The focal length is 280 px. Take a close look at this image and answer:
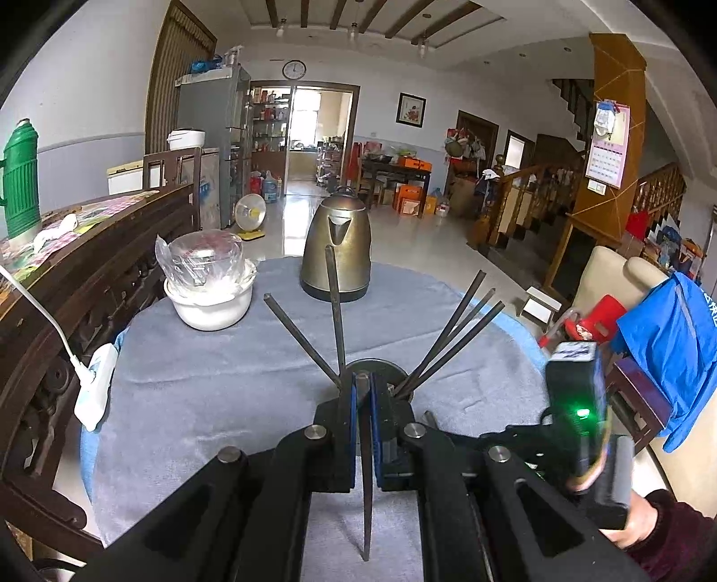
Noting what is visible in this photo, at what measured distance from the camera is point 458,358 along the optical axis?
470 millimetres

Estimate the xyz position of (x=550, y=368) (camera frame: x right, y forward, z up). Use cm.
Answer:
(9.4, 10.8, -2.9)

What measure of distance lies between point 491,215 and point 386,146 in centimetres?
224.2

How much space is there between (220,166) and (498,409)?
2.84 m

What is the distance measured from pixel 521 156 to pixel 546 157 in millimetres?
586

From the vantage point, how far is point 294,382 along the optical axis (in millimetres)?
384

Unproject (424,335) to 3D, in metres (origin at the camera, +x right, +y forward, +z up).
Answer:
(0.129, 0.519, -0.053)

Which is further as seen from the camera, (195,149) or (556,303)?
(556,303)

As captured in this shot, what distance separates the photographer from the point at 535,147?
4140 millimetres

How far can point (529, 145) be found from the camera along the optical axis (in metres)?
4.12

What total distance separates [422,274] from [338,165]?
14.400 ft

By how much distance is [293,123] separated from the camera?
148.00 inches

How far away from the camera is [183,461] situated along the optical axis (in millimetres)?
242

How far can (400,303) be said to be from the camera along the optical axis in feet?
1.99

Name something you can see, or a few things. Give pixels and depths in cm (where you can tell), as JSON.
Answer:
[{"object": "round table", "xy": [202, 389], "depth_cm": 33.8}, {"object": "carved wooden sideboard", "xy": [66, 268]}, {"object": "white power strip", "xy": [93, 389]}, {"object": "chopsticks", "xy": [461, 344]}, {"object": "brass kettle", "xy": [336, 251]}, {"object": "white bowl", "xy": [208, 305], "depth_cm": 38.9}]

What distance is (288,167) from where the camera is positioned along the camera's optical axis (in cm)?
406.9

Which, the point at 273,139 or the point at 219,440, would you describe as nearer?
the point at 219,440
